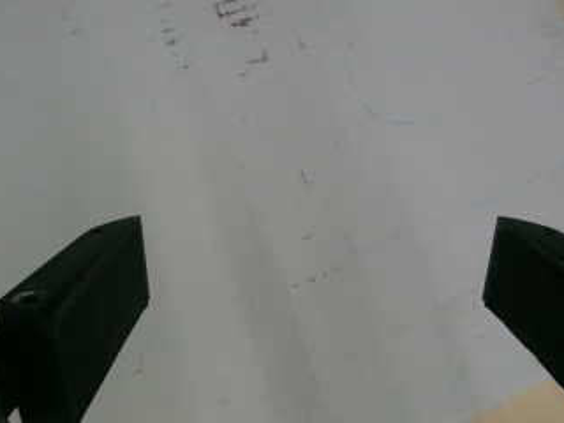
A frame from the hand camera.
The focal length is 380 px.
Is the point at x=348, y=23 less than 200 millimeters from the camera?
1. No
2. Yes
1
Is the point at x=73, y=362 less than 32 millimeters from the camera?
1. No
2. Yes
1
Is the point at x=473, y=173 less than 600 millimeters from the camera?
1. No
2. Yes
2
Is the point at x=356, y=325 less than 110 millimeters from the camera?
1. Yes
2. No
2
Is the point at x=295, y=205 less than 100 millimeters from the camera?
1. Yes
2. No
2
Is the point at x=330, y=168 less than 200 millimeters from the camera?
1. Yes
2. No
2
